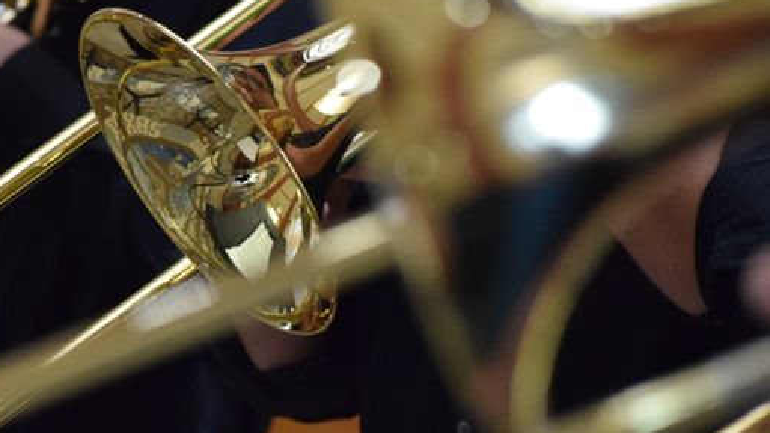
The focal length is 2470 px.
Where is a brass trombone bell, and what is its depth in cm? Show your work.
Position in the image: (228, 144)
Edge pixels: (119, 11), (333, 310)
Size in the image = sqrt((333 - 119)**2 + (310 - 11)**2) = 368 px
Actual size ~ 21.0 cm
Distance from the camera = focal length * actual size / size in the image = 2470 * 21.0 / 368 = 141.0 cm
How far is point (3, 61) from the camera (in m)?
1.842
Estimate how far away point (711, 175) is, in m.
1.368
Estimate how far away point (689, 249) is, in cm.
137.1
